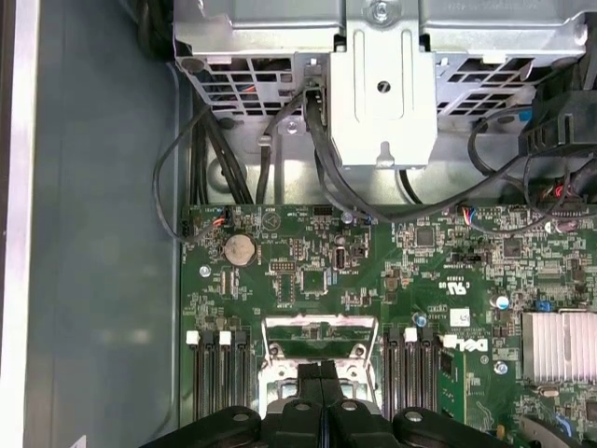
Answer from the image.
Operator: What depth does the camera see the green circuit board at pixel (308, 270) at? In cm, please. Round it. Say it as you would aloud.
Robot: Twenty-five centimetres.
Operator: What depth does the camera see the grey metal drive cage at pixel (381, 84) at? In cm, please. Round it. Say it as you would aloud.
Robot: Seventeen centimetres.
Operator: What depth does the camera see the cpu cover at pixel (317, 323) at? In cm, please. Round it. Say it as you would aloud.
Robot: Twenty-four centimetres.
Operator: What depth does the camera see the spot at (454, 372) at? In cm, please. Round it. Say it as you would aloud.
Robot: Twenty-two centimetres.
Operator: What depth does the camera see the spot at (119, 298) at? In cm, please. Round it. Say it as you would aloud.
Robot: Seventeen centimetres.
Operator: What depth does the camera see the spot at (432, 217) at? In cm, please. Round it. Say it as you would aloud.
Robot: Twenty-five centimetres.
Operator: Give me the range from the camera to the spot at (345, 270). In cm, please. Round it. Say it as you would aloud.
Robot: Twenty-five centimetres.
